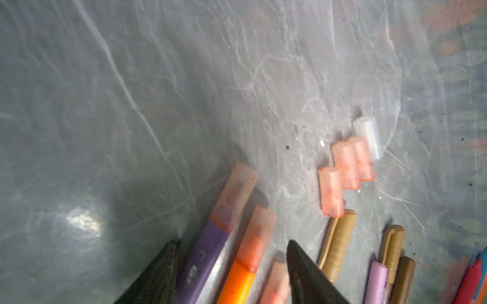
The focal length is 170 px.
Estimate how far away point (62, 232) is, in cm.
7.6
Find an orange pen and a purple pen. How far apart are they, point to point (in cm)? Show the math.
Orange pen: at (237, 284), depth ≈ 10.6 cm
Purple pen: at (205, 252), depth ≈ 9.6 cm
Offset across the image ≈ 3.0 cm
Depth offset = 10.6 - 9.6 = 1.0 cm
Straight-line distance = √(offset across the image² + depth offset²) = √(3.0² + 1.0²) = 3.2 cm
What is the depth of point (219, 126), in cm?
10.1
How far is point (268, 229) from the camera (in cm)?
11.2
